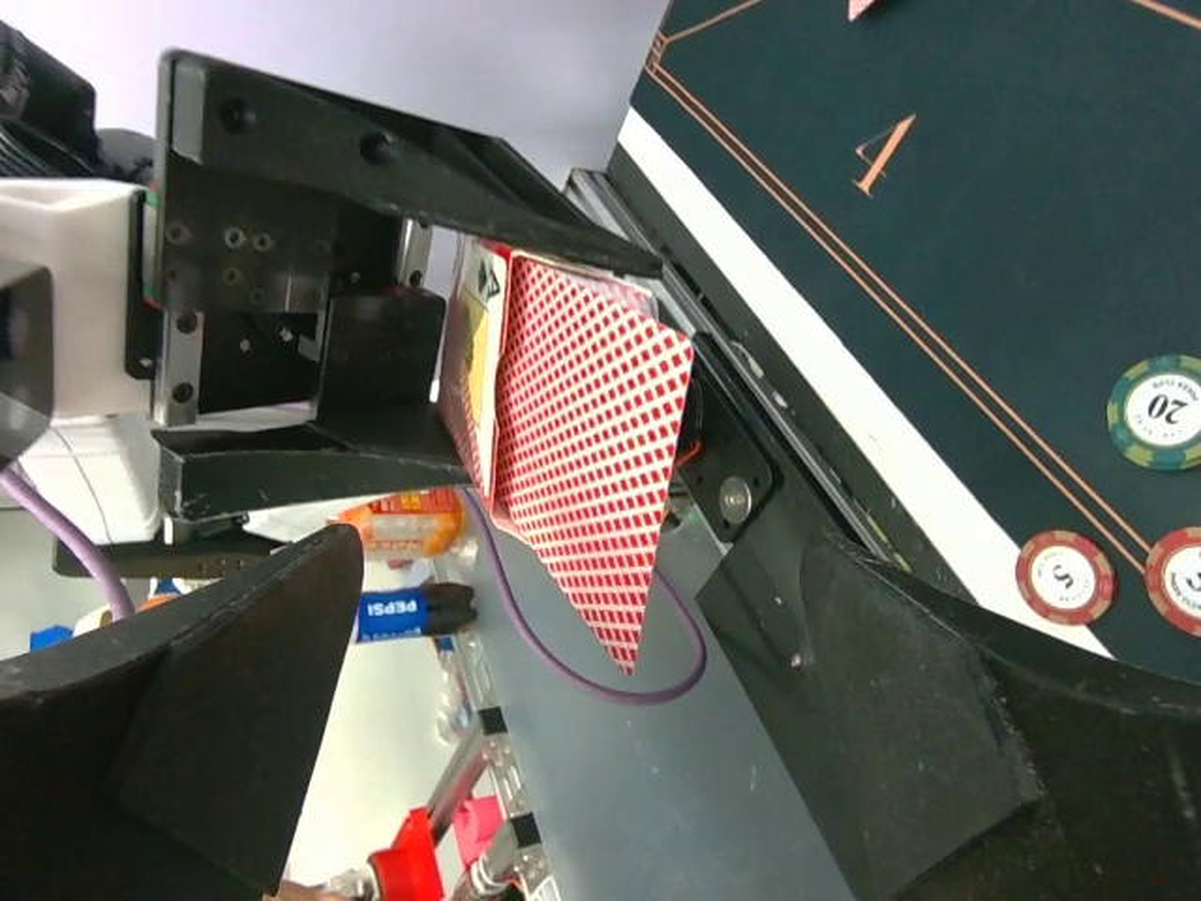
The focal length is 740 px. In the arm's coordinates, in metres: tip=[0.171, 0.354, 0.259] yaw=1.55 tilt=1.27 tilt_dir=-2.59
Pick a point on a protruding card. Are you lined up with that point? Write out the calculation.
Protruding card: at (586, 451)
Spot straight below the gripper: (581, 540)
Error right in the picture ≈ 0.008 m
Error up in the picture ≈ 0.017 m
Picture right, in the arm's axes = (cos(yaw), sin(yaw)) = (cos(1.55), sin(1.55)) = (0.021, 1.000)
Picture up, in the arm's axes = (-sin(yaw), cos(yaw)) = (-1.000, 0.021)
Move = error right × picture right + error up × picture up = 0.008 × (0.021, 1.000) + 0.017 × (-1.000, 0.021) = (-0.017, 0.008) m
Goal = tip + move = (0.171, 0.354) + (-0.017, 0.008) = (0.154, 0.362) m
Length of the move = √((-0.017)² + 0.008²) = 0.019 m
Lined up (within 0.02 m)? 0.019 < 0.02, so yes
